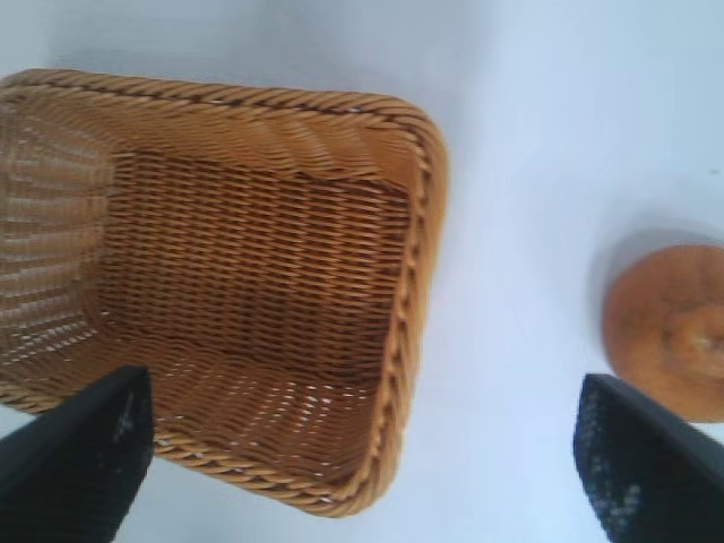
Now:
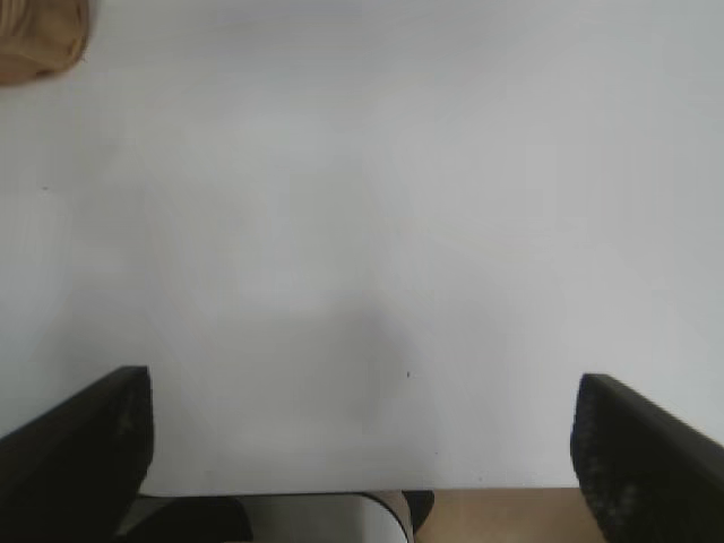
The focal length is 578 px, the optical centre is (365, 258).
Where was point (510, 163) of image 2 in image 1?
out of view
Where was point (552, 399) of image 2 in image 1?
out of view
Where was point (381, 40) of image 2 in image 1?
out of view
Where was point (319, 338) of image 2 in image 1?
out of view
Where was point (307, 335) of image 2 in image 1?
out of view
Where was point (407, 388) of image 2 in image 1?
out of view
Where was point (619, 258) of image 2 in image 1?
out of view
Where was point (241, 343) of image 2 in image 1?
out of view
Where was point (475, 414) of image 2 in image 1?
out of view
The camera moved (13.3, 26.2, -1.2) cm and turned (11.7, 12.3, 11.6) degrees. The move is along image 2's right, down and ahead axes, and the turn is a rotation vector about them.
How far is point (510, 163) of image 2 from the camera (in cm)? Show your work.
In image 1: out of view, so can't triangulate
Depth by eye ≈ 28.8 cm
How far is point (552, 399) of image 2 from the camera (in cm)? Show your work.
In image 1: out of view, so can't triangulate
Depth by eye ≈ 26.9 cm
